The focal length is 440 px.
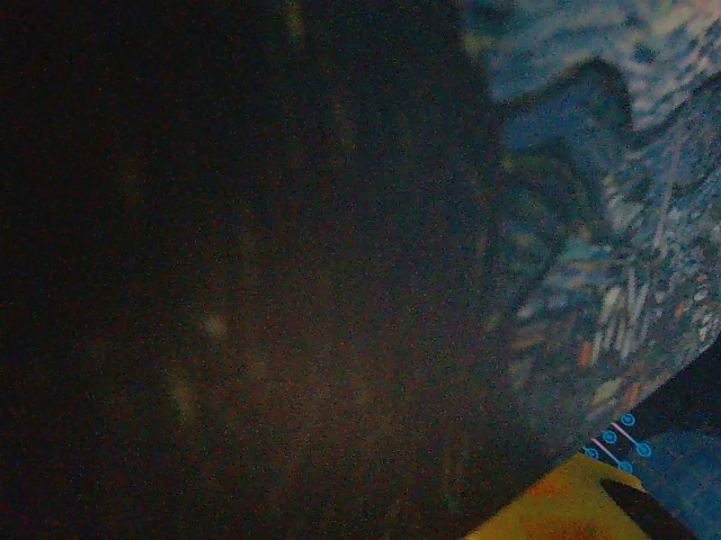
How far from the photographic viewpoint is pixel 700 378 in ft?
2.048

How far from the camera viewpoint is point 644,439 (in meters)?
0.616

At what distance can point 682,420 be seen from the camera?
2.001ft

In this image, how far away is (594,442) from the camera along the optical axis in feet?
2.098

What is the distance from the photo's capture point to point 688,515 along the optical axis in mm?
562

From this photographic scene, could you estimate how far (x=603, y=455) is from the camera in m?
0.628

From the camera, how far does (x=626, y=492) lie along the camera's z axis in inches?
2.40

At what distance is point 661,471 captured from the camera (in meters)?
0.593
